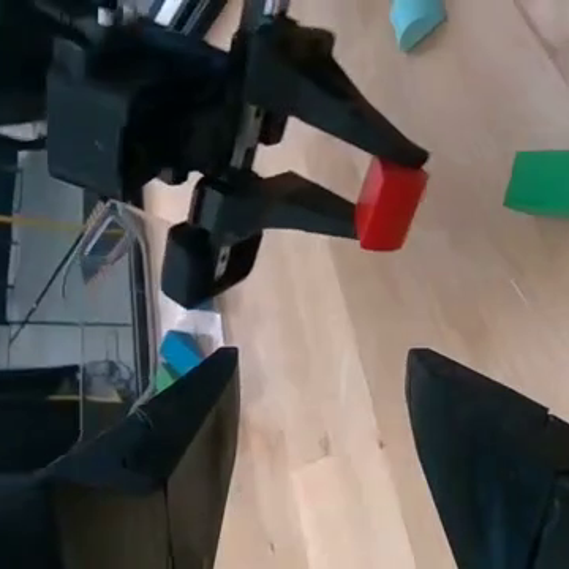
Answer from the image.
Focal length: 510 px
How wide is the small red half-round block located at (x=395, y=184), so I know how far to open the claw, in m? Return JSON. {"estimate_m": 0.024}
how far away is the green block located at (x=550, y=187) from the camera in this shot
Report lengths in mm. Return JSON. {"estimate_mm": 246}
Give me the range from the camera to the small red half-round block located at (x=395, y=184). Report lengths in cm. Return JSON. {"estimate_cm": 19.4}
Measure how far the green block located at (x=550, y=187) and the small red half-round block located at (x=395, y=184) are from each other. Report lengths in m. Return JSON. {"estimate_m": 0.102}
